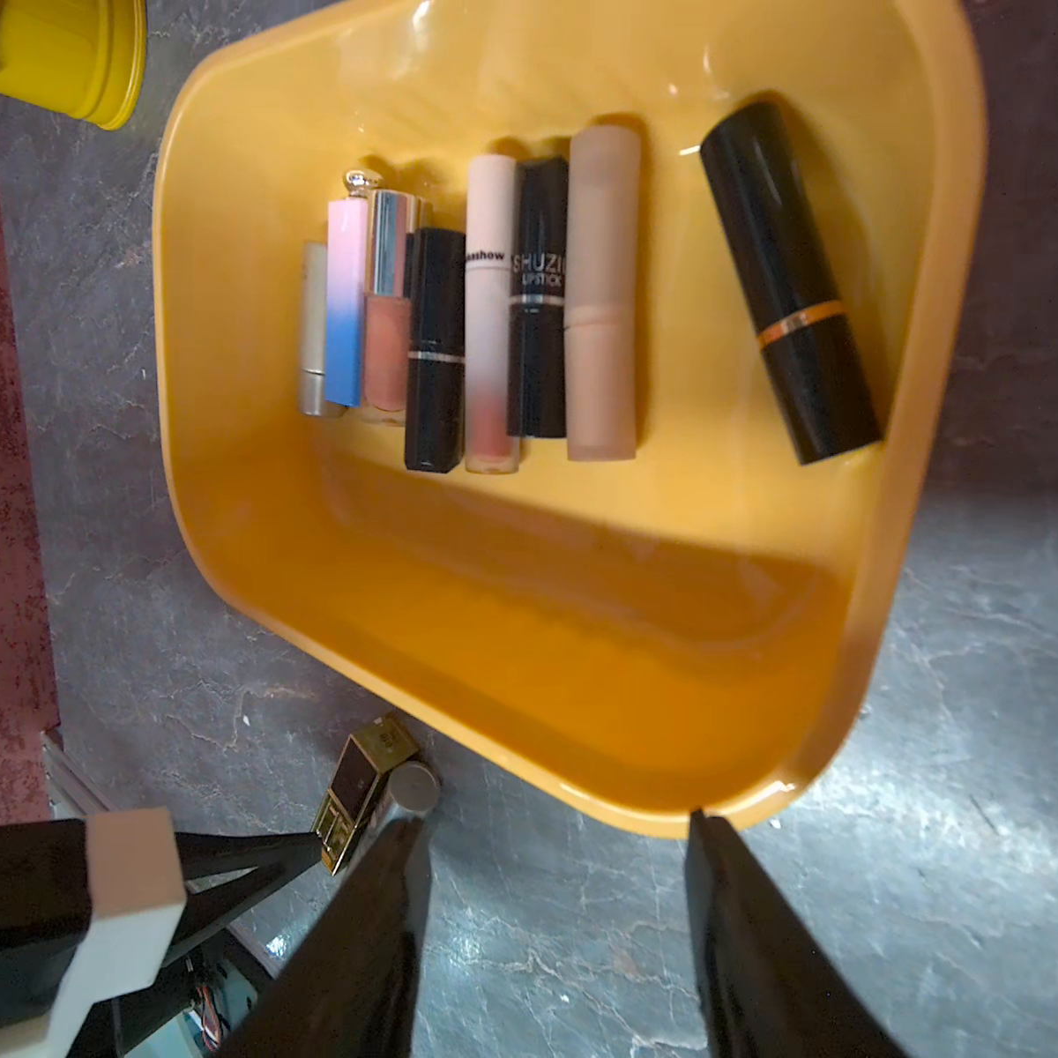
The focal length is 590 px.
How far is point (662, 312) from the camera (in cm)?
17.6
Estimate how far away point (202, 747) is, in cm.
39.8
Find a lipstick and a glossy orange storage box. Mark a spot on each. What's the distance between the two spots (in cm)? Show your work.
Lipstick: at (805, 339), depth: about 13.7 cm
Glossy orange storage box: at (623, 622), depth: about 19.4 cm
Offset across the image: about 7.9 cm
Depth offset = 19.4 - 13.7 = 5.7 cm
Total distance = sqrt(offset across the image^2 + depth offset^2) = sqrt(7.9^2 + 5.7^2) = 9.7 cm
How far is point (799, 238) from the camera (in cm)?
13.7
